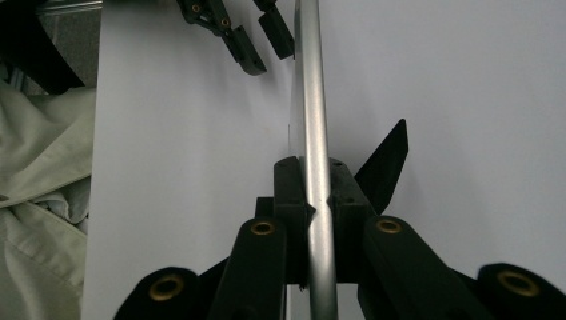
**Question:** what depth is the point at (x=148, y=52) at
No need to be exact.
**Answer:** about 12 in

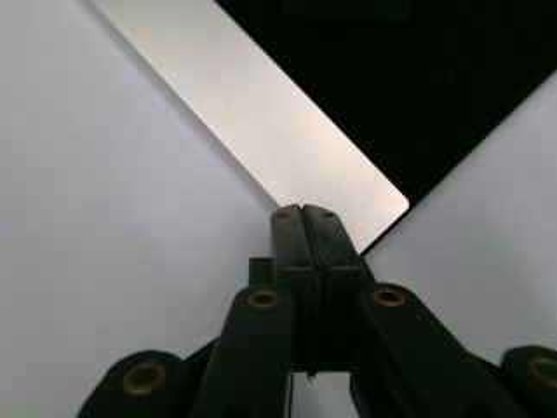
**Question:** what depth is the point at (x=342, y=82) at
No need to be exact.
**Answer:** about 6 in

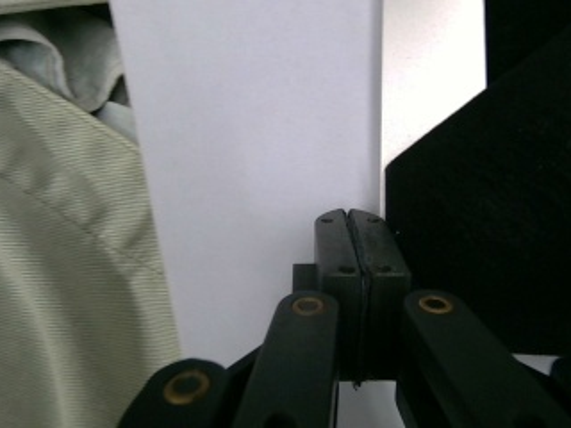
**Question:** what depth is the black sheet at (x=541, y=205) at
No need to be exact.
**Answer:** about 4 in

